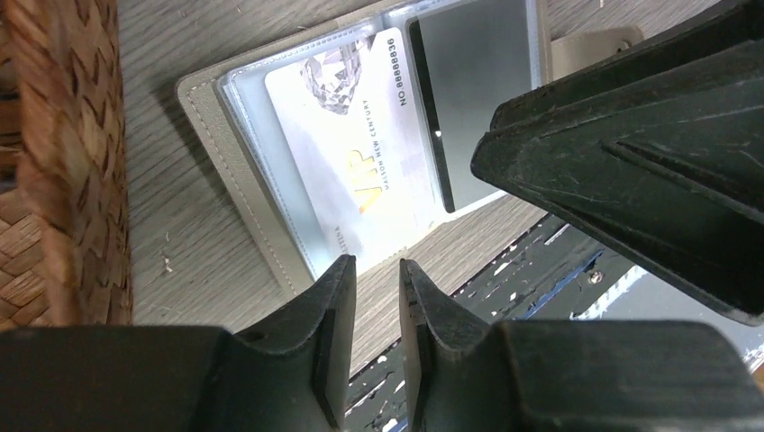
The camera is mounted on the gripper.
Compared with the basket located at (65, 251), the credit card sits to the right in the photo.
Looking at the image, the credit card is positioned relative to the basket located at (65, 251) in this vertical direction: up.
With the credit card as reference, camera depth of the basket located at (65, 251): closer.
